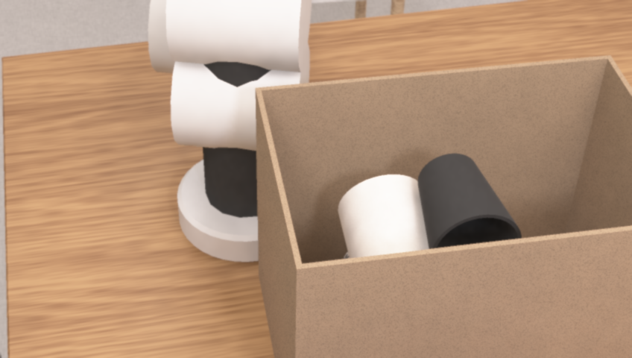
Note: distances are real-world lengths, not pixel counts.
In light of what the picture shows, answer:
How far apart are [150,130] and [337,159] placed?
12.28 inches

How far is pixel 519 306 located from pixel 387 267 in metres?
0.118

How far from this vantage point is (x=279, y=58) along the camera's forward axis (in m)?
0.896

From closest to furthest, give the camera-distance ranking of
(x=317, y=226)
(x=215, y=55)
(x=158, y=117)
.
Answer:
(x=215, y=55), (x=317, y=226), (x=158, y=117)

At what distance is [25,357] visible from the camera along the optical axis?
3.082 ft

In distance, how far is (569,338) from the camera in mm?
830

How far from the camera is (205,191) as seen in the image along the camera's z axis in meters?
1.046

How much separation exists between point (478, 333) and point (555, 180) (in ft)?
0.796

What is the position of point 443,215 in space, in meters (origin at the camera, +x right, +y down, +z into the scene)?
(0.094, 0.027, 0.803)

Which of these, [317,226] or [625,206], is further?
[317,226]

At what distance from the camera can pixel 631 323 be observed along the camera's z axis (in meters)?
0.831

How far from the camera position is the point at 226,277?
3.326 ft

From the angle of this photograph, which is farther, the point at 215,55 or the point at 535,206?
the point at 535,206

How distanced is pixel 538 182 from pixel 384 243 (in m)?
0.224

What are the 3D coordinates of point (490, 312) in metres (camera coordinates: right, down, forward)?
(0.127, 0.097, 0.791)

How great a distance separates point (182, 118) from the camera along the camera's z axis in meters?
0.936

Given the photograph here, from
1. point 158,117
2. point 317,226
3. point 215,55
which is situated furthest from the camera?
point 158,117

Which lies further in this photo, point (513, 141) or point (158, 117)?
point (158, 117)

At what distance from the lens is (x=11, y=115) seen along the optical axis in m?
1.184

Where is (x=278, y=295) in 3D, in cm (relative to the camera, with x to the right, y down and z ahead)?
(-3.0, 9.2, 85.8)

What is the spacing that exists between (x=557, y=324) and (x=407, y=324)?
0.120 metres

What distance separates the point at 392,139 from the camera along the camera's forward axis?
926 mm

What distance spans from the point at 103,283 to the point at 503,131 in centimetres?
38.9
